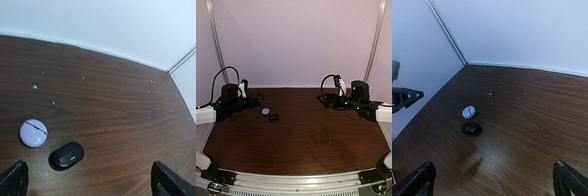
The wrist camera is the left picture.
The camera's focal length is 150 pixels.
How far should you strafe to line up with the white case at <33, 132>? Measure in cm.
left: 9.7 cm

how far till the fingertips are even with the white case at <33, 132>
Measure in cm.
13.0 cm

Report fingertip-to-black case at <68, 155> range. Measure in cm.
16.7 cm

